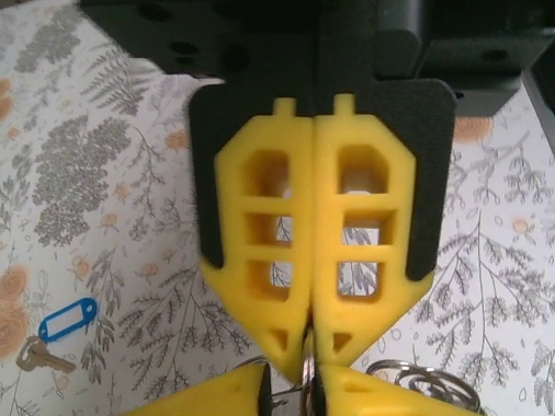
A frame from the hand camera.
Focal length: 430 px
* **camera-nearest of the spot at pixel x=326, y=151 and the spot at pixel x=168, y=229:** the spot at pixel x=326, y=151
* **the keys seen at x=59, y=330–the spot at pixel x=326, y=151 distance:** 32 centimeters
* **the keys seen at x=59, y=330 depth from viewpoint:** 32 centimeters
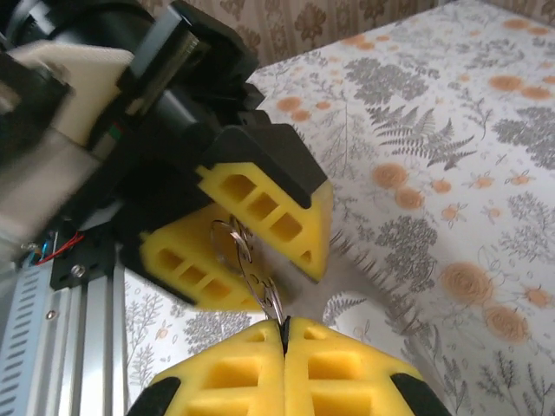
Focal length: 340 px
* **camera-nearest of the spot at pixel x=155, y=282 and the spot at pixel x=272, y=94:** the spot at pixel x=155, y=282
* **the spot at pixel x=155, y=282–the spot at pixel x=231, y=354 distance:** 8 centimeters
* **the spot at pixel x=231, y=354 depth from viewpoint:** 7 centimeters
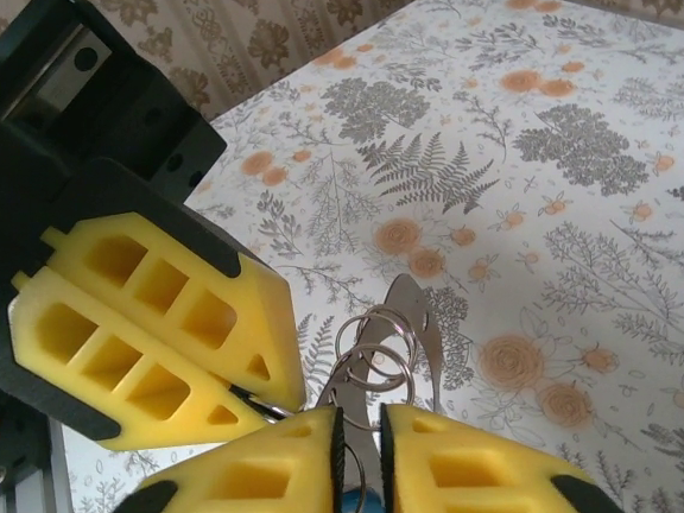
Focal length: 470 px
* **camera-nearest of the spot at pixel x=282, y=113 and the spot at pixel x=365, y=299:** the spot at pixel x=365, y=299
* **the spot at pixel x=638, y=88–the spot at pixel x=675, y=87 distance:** 3 centimeters
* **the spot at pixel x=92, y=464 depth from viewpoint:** 36 centimeters
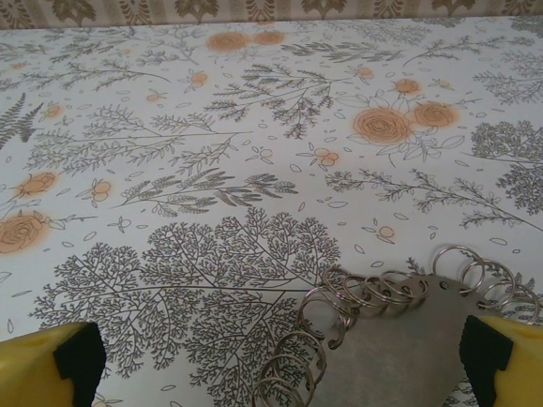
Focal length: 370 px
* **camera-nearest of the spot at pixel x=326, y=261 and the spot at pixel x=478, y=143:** the spot at pixel x=326, y=261
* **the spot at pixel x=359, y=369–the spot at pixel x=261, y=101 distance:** 20 centimeters
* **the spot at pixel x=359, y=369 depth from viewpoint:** 16 centimeters
